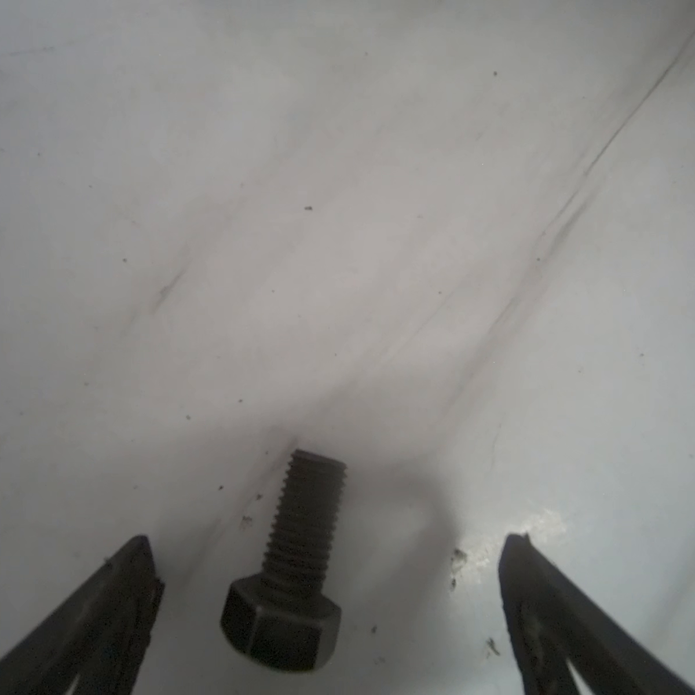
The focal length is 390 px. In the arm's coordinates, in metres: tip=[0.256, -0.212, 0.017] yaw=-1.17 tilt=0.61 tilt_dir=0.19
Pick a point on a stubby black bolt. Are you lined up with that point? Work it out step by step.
Stubby black bolt: at (285, 571)
Where the gripper would land if it went straight down: (330, 559)
Offset right in the image ≈ -0.011 m
Offset up in the image ≈ 0.002 m
Image right, in the arm's axes = (cos(yaw), sin(yaw)) = (cos(-1.17), sin(-1.17)) = (0.390, -0.921)
Image up, in the arm's axes = (-sin(yaw), cos(yaw)) = (0.921, 0.390)
Move = offset right × image right + offset up × image up = -0.011 × (0.390, -0.921) + 0.002 × (0.921, 0.390) = (-0.002, 0.011) m
Goal = tip + move = (0.256, -0.212) + (-0.002, 0.011) = (0.254, -0.201) m
Distance to move = √((-0.002)² + 0.011²) = 0.011 m
Lined up (within 0.02 m)? 0.011 < 0.02, so yes
